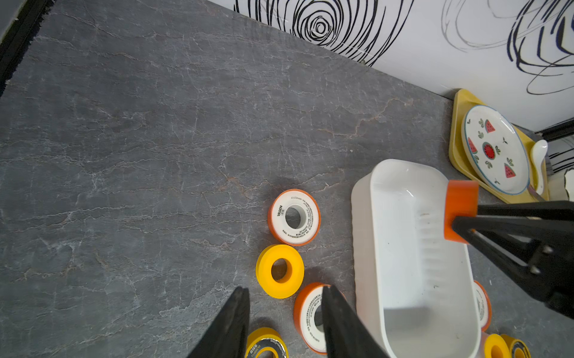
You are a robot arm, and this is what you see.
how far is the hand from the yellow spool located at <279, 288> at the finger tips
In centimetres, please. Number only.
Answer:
16.1
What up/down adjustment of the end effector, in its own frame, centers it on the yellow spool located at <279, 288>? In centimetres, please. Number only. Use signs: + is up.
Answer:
-12.8
